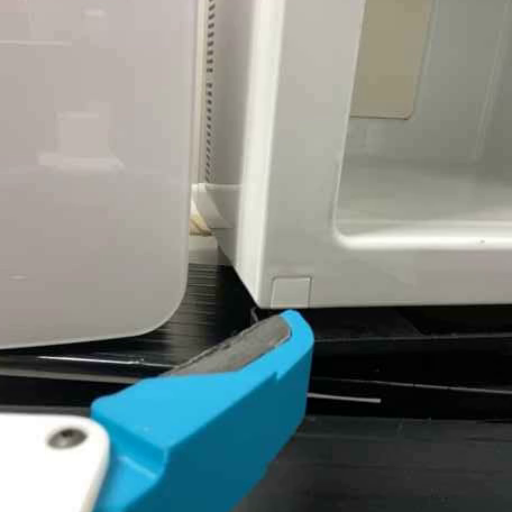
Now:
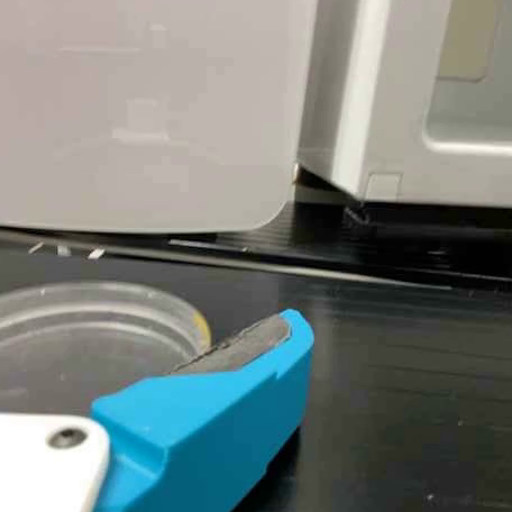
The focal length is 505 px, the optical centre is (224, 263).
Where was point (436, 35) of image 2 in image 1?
[335, 115]
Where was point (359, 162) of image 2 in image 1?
[260, 265]
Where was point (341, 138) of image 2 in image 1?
[240, 229]
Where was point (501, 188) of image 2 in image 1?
[428, 285]
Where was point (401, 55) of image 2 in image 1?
[295, 141]
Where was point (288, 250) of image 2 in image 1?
hidden
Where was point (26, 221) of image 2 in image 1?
out of view
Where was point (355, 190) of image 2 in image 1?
[257, 295]
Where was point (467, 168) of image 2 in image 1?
[387, 266]
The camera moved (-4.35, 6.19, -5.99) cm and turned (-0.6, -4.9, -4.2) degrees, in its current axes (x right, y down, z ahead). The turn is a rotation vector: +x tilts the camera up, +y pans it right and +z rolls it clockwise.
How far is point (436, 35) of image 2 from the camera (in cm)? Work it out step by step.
In image 1: (335, 115)
Lens distortion: small
With the camera's turn undone = (335, 115) rotated by (0.6, 4.9, 4.2) degrees = (393, 116)
Disparity in y = 116 − 35 = 81 px
Pixels from centre = 116 − 263 = -147 px
Depth = (focal length × move down − pixels from centre × move ahead) ÷ disparity = (505 × 6.19 − (-147) × (-5.99)) ÷ 81 = (3125.95 − 880.53) ÷ 81 = 2245.42 ÷ 81 = 27.7 cm
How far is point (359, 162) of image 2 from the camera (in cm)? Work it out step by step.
In image 1: (260, 265)
Lens distortion: small
With the camera's turn undone = (260, 265) rotated by (0.6, 4.9, 4.2) degrees = (304, 264)
Disparity in y = 264 − 162 = 102 px
Pixels from centre = 264 − 263 = 1 px
Depth = (focal length × move down − pixels from centre × move ahead) ÷ disparity = (505 × 6.19 − 1 × (-5.99)) ÷ 102 = (3125.95 − (-5.99)) ÷ 102 = 3131.94 ÷ 102 = 30.7 cm
